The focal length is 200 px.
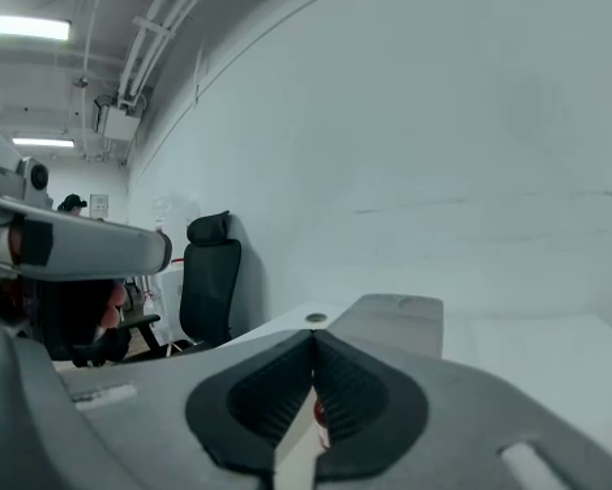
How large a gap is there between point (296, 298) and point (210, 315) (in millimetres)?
478

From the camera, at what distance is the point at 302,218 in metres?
0.722

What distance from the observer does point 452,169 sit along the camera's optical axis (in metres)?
0.416

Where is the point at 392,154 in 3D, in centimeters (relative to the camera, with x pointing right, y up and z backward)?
(24.9, 25.9, -50.6)

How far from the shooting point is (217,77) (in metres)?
1.052

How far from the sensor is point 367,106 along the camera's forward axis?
0.525m

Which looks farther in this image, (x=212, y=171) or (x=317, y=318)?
(x=212, y=171)

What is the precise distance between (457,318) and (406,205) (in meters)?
0.342

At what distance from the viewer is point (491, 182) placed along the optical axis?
361 millimetres

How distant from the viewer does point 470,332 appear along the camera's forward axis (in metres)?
0.410

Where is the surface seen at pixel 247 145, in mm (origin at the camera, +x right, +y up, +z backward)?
(-293, 483, -880)

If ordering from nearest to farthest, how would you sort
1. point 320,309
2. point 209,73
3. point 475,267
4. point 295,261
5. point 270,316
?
point 475,267
point 320,309
point 295,261
point 270,316
point 209,73

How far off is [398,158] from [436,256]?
0.293 metres

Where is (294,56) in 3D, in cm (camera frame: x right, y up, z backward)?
(-6.2, 83.8, -66.5)

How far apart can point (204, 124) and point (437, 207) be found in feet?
4.833

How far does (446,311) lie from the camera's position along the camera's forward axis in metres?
0.459

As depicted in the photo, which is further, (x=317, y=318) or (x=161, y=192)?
(x=161, y=192)

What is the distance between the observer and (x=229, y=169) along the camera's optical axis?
0.984 meters

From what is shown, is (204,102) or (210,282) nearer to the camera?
(210,282)

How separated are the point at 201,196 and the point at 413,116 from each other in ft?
4.098

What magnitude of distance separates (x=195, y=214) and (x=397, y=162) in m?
1.254

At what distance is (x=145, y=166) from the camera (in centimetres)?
234.1

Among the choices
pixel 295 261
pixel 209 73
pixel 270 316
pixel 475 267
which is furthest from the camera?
pixel 209 73
